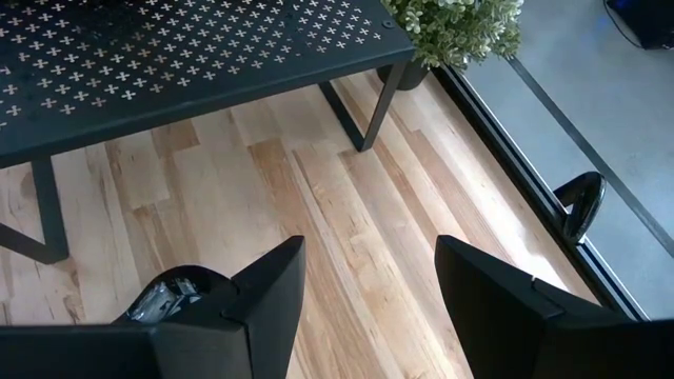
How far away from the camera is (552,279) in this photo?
14.28 inches

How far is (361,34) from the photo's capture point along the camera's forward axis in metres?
0.259

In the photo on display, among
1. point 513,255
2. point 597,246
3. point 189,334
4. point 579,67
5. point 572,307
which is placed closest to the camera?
point 189,334

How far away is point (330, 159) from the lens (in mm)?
385

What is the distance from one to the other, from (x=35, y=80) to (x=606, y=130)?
2.169 metres

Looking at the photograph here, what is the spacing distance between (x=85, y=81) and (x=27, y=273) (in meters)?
0.196

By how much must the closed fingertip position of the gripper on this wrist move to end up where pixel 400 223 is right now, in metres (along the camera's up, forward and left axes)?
(-0.017, 0.255, -0.051)

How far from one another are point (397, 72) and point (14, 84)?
25.3cm

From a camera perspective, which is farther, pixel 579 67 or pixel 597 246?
pixel 579 67

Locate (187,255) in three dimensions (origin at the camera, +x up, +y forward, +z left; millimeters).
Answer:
(-60, 315, 144)

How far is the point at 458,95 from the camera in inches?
17.58

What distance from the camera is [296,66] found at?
0.768 feet

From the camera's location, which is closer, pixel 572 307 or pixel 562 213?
pixel 572 307

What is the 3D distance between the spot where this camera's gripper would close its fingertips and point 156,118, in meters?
0.166

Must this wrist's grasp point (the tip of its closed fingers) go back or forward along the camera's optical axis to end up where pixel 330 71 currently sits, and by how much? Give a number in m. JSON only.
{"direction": "forward", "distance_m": 0.132}

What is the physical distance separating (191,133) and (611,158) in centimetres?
194.1

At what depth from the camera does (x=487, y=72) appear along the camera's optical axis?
1785 millimetres

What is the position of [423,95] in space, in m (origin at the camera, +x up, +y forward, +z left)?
(0.126, 0.451, -0.107)

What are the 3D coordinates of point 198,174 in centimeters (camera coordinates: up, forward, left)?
(1.7, 35.2, 14.9)

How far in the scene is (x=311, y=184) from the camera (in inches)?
14.47

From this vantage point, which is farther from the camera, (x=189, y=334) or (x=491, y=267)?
(x=491, y=267)

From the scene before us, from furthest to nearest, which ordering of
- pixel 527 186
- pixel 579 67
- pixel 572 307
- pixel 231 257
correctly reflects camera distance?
pixel 579 67 → pixel 527 186 → pixel 231 257 → pixel 572 307

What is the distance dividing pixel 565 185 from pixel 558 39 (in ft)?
6.825

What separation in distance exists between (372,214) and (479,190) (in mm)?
136

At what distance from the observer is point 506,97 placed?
1.718 meters

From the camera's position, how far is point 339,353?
30.0 cm

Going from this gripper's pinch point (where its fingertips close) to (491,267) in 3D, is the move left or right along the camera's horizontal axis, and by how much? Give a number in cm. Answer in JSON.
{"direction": "right", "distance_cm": 2.4}
